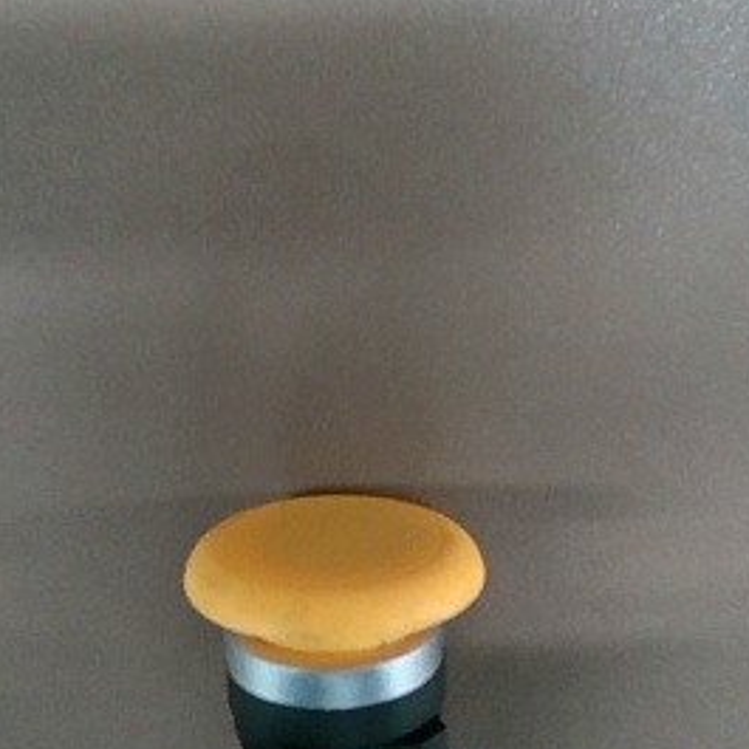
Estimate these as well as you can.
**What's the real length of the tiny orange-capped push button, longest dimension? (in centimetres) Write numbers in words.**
four centimetres

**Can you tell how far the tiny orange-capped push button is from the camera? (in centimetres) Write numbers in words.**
fourteen centimetres

